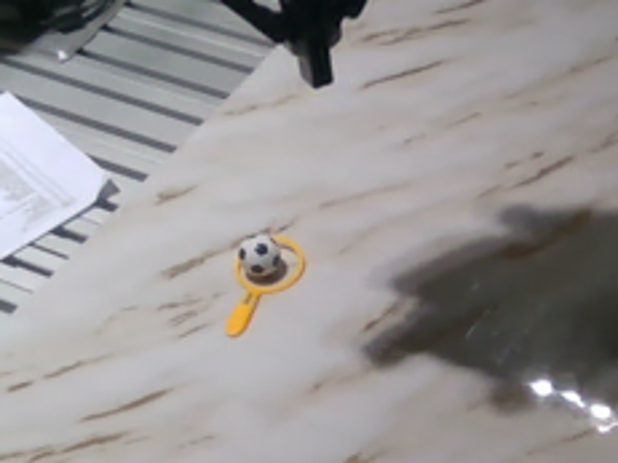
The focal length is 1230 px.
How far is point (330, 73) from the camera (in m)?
0.83
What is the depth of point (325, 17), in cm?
80.0
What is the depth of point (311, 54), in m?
0.81
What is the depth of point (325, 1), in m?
0.79
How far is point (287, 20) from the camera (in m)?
0.80
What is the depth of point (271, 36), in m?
0.79
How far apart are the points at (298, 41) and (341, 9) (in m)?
0.04
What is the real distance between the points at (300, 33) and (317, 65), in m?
0.03
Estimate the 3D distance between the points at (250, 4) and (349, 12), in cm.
7.2
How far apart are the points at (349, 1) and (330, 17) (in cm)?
1.6
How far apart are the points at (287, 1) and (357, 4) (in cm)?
5.0
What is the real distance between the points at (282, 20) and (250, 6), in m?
0.03
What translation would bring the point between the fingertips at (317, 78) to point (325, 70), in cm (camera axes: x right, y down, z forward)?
0.7, -0.3, -1.0
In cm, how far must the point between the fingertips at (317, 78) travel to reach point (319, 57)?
1.7
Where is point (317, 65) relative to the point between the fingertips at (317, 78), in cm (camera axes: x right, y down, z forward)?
0.2, -0.5, -1.9
